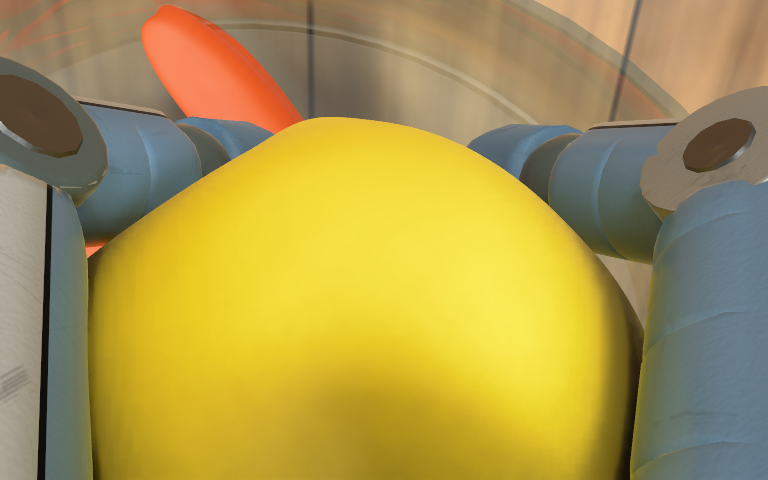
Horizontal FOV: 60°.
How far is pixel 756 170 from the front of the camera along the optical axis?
0.239 feet

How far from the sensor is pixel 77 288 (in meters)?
0.069

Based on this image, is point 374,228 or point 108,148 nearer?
point 374,228

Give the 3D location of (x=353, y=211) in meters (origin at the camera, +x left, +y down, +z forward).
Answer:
(0.003, -0.003, 0.066)

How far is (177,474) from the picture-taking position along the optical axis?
57 millimetres

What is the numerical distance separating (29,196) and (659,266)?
6.9 cm

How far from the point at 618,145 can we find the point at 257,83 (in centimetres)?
14.0

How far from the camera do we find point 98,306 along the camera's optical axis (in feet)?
0.233

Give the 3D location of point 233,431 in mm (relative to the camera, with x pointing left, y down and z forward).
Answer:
(13, 16, 55)

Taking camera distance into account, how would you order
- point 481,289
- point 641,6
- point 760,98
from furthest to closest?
point 641,6
point 760,98
point 481,289

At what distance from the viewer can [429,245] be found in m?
0.062

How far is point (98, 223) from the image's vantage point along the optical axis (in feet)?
0.293

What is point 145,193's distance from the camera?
9.4 cm

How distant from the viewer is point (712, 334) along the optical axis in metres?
0.061

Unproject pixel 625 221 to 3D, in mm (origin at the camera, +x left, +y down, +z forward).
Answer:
(-34, -3, 92)

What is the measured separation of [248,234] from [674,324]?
44 millimetres

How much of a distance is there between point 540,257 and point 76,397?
4.7 cm

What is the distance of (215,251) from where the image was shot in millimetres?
67

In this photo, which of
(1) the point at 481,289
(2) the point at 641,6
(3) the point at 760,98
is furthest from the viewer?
(2) the point at 641,6

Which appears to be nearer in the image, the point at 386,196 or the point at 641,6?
the point at 386,196

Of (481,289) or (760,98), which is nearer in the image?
(481,289)

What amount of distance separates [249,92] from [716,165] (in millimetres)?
156

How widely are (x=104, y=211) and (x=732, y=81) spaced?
24.8 centimetres
